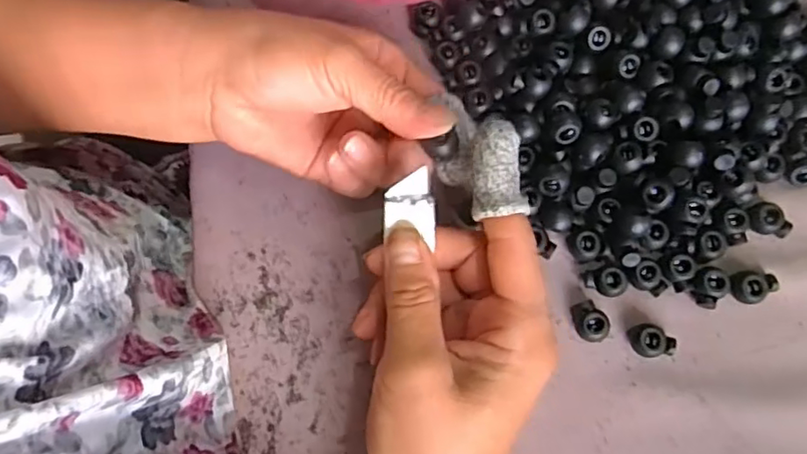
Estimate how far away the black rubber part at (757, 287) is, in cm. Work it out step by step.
Edges: (730, 286), (778, 286)
True size ≈ 2.3 cm
Apparent size = 778 − 730 = 48 px
Focal length ≈ 590 px
Distance = focal length × true size / apparent size = 590 × 2.3 / 48 = 28.3 cm
